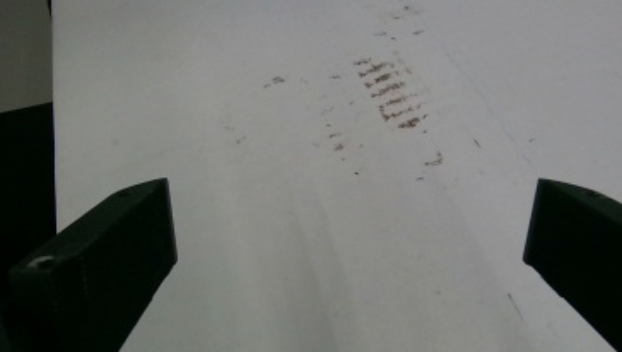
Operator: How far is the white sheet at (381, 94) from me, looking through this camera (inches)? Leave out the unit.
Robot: 10.8
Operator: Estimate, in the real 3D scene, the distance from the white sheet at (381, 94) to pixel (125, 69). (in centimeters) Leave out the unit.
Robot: 20.0
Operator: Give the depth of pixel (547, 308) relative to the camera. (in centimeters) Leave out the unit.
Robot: 20.3
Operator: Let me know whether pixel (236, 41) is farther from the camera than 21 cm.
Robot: Yes.
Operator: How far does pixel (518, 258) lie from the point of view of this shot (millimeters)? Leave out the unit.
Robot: 216
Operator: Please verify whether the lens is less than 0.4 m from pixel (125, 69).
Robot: Yes.
